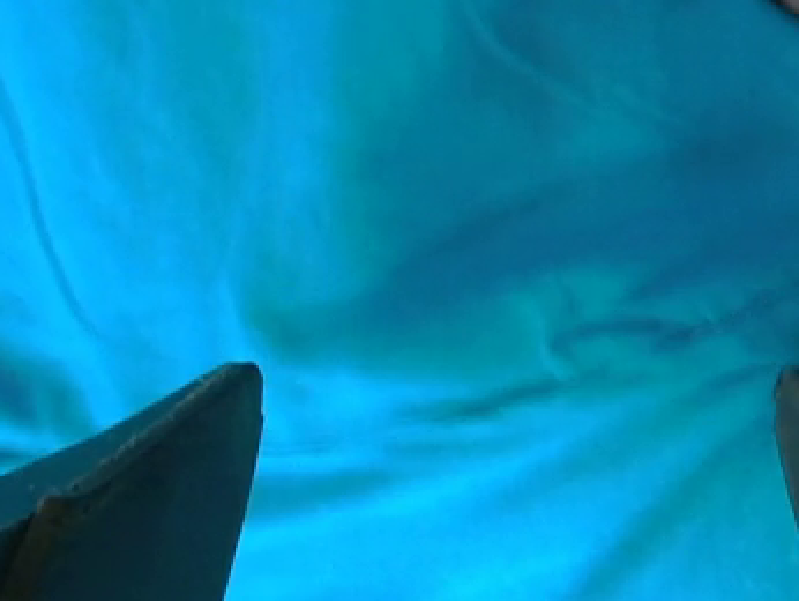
> Estimate the left/right move needed to align the gripper with the teal cloth at pixel (202,47).
Looks like 5.2 cm left.
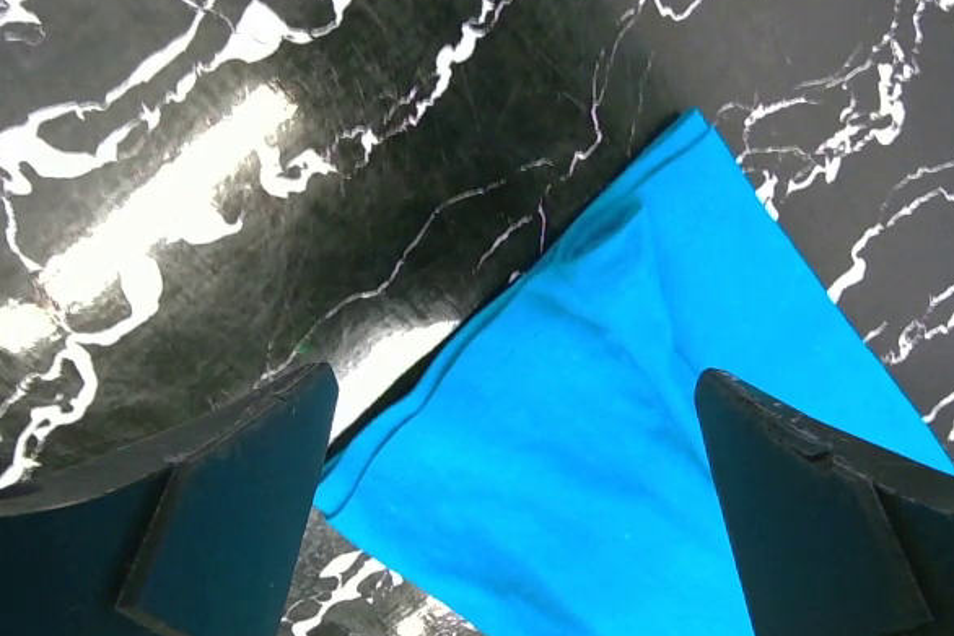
> Estimate the left/right move needed to align the gripper with the teal cloth at pixel (533,487).
Looks like 0.6 cm right.
